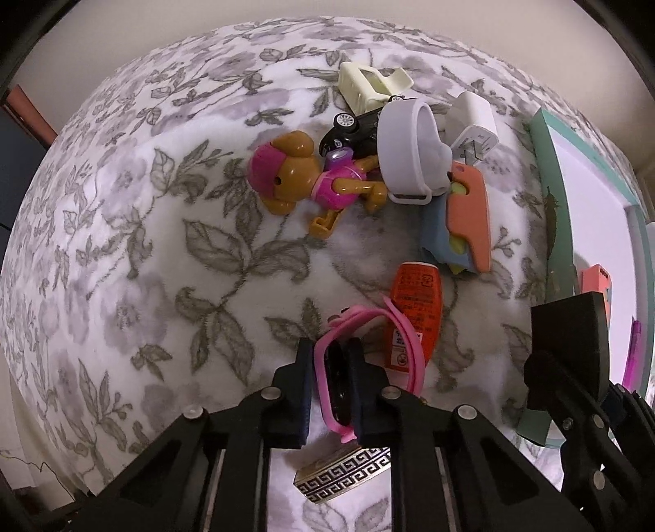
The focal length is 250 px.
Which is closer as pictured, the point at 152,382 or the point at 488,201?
the point at 152,382

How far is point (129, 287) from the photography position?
138 millimetres

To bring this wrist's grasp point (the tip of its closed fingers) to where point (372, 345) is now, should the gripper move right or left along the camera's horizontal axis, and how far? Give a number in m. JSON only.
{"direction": "right", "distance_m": 0.024}

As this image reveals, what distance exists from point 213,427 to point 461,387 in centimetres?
12.5

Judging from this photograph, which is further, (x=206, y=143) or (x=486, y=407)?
(x=206, y=143)

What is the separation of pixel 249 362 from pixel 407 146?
13.3 cm

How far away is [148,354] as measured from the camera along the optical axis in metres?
0.127

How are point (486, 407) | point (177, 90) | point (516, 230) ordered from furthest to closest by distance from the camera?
point (177, 90) > point (516, 230) > point (486, 407)

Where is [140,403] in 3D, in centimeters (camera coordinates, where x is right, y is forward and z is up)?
(-12.5, 12.0, -8.2)

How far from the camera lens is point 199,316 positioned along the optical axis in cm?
13.2

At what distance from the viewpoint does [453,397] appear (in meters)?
0.117

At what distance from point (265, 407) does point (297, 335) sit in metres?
0.059

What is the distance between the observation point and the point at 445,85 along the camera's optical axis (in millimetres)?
172

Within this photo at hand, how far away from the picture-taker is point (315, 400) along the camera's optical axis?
120mm

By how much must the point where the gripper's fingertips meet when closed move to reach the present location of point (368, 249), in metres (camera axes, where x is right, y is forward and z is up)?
(0.024, 0.007, 0.053)

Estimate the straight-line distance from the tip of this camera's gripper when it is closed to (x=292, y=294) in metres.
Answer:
0.033

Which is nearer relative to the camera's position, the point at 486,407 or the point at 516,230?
the point at 486,407

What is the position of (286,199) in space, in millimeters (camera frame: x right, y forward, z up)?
(-21, 129, 43)

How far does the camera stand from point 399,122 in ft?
0.316

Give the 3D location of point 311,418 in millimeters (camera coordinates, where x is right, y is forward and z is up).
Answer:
(-8, 118, -72)

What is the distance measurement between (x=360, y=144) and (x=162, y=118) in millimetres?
219

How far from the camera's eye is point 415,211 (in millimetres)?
142

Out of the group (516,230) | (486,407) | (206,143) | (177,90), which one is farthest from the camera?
(177,90)

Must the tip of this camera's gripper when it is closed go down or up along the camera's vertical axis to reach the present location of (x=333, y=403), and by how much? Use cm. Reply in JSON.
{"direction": "down", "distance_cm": 2.4}

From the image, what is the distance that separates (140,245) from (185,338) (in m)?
0.080

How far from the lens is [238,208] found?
0.483 feet
